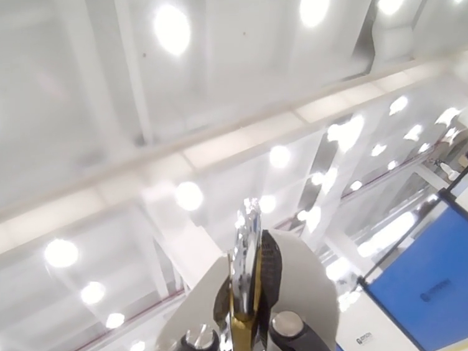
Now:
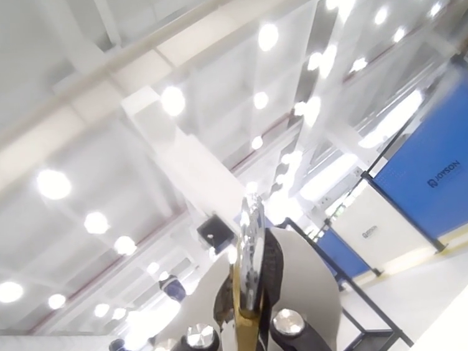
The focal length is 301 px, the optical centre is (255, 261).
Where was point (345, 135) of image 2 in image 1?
[341, 243]
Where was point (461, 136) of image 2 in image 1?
[450, 256]
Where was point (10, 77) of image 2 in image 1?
[47, 155]
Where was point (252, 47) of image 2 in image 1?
[264, 162]
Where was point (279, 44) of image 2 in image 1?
[287, 162]
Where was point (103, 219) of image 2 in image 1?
[100, 291]
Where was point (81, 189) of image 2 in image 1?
[85, 261]
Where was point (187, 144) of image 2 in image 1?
[195, 234]
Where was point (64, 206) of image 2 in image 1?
[64, 275]
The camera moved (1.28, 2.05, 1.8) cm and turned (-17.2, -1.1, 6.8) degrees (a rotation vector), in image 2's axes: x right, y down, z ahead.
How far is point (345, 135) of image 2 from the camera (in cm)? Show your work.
In image 1: (341, 243)
Lens distortion: small
Corrected for the turn = (341, 243) rotated by (17.2, 1.1, -6.8) degrees = (345, 136)
Shift in y = 136 − 135 = 1 px, too small to triangulate
Depth by eye ≈ 530.8 cm
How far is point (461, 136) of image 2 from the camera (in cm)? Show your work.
In image 1: (450, 256)
Lens distortion: too large to triangulate
Depth by eye ≈ 220.2 cm
